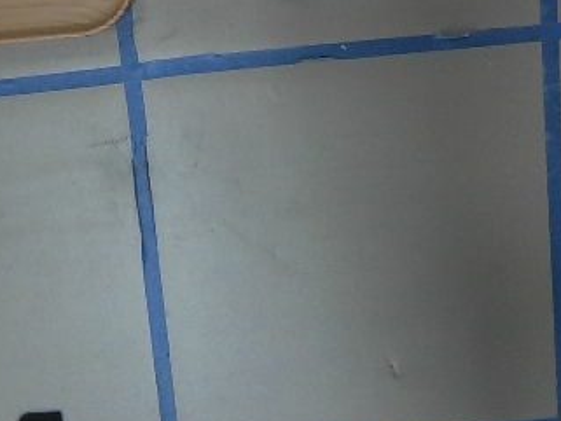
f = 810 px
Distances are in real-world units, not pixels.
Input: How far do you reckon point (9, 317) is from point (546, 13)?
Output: Roughly 36.2 cm.
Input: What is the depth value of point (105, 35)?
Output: 45.3 cm from the camera.
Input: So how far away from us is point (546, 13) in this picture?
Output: It's roughly 45.9 cm from the lens.
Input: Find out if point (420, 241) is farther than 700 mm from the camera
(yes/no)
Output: no
